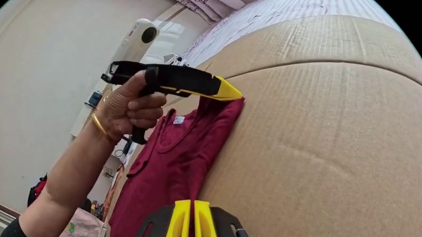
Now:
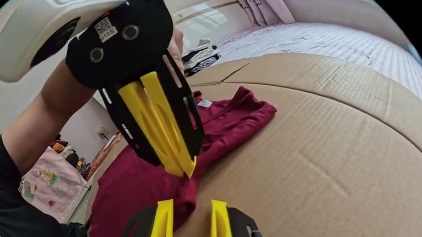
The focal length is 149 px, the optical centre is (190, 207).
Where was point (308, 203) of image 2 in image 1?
[302, 204]
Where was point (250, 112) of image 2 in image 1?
[219, 112]
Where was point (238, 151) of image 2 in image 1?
[215, 163]
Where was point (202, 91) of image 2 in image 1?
[175, 108]
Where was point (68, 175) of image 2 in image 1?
[85, 220]
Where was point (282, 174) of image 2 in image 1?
[265, 175]
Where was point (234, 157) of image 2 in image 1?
[213, 170]
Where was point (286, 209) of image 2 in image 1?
[276, 218]
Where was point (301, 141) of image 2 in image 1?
[278, 126]
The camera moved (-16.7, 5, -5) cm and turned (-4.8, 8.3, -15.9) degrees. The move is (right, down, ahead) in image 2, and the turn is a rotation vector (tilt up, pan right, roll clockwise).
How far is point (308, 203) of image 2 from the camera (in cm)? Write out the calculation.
Same point in image 1: (302, 204)
Lens distortion: too large to triangulate
Estimated depth ≈ 42.4 cm
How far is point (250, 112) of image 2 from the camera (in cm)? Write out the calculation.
Same point in image 1: (219, 112)
Lens distortion: too large to triangulate
Estimated depth ≈ 76.6 cm
